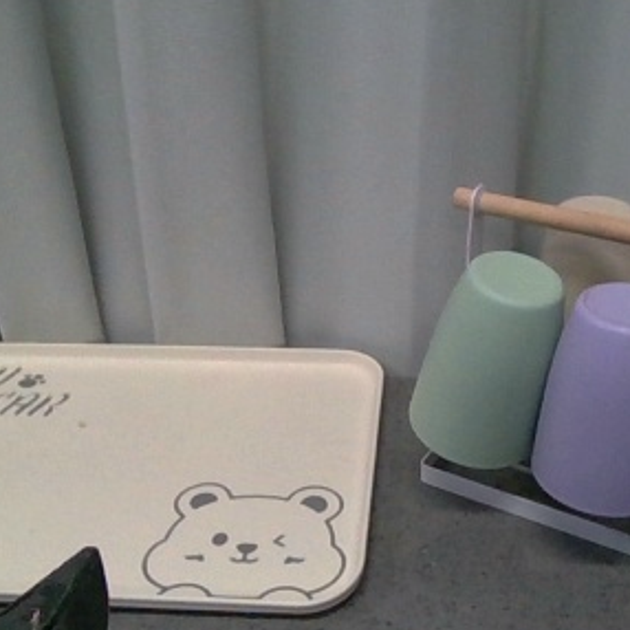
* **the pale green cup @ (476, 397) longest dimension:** 0.12 meters
